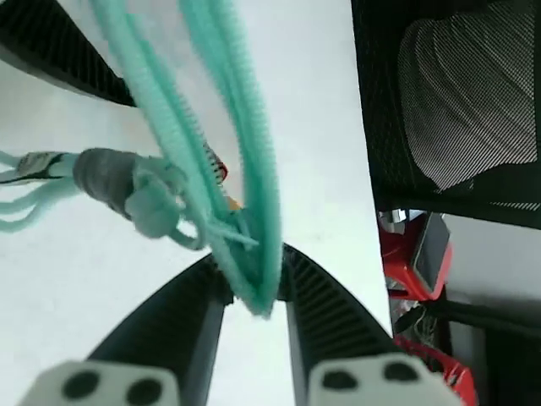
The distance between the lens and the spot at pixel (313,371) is 80mm.
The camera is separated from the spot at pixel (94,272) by 274mm.
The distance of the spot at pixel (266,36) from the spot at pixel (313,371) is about 361mm.
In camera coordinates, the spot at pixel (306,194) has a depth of 427mm.
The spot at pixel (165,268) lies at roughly 316mm from the camera.
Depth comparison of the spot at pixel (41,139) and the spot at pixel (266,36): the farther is the spot at pixel (266,36).
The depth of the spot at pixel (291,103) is 407mm.
